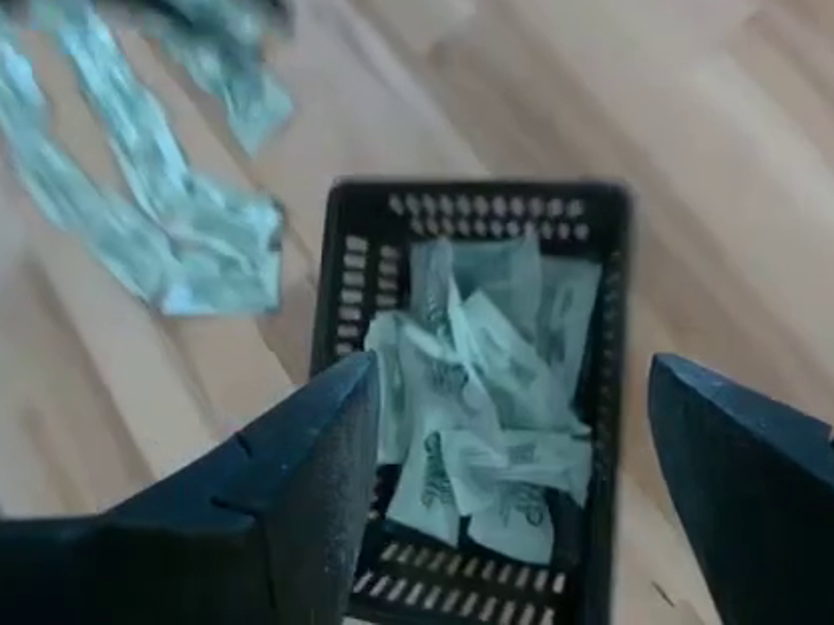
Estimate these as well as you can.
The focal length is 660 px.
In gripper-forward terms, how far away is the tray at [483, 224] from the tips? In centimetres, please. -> 14.9
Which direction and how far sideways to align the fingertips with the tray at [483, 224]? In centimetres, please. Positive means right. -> -0.3
